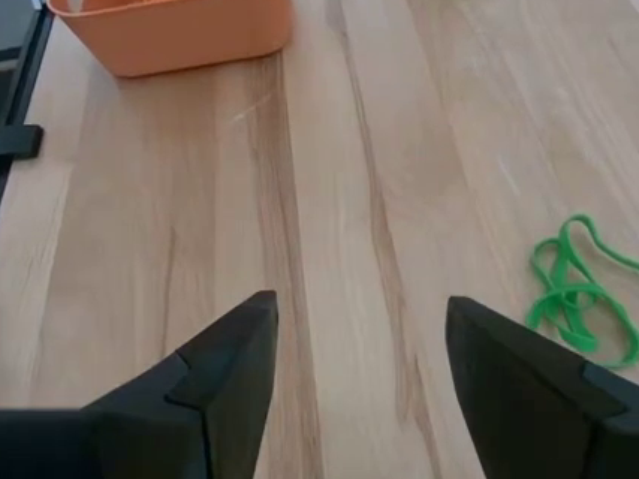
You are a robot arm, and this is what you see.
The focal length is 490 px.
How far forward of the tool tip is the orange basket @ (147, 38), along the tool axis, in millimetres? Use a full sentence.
Only counting the approach direction, the orange basket @ (147, 38) is forward of the fingertip plane by 230 mm.

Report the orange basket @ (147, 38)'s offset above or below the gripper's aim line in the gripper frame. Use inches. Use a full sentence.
In gripper coordinates, the vertical correction needed to align with the orange basket @ (147, 38) is 2.4 in up.

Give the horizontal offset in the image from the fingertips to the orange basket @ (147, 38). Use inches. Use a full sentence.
To be in line with the orange basket @ (147, 38), the fingertips should slide 4.7 in to the left.

